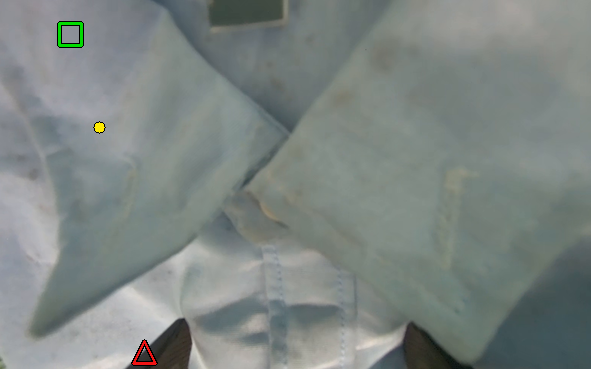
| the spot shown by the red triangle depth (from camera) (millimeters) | 73 |
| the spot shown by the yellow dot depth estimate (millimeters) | 81 |
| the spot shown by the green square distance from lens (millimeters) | 76 |
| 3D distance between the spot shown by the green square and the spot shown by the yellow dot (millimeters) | 26 |
